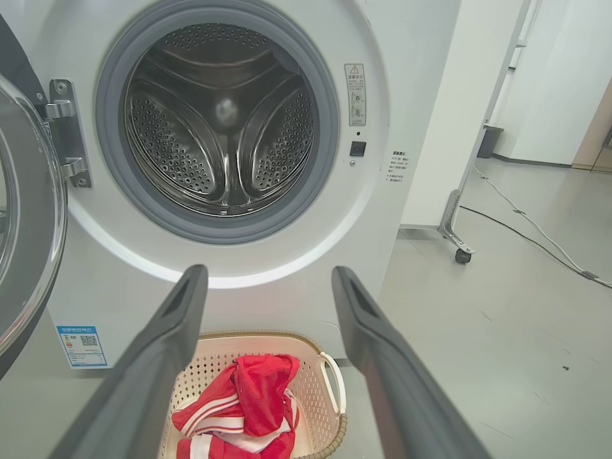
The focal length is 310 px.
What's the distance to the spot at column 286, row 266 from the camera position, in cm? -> 51.8
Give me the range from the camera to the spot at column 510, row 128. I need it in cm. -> 306.0
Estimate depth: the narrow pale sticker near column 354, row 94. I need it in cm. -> 42.8
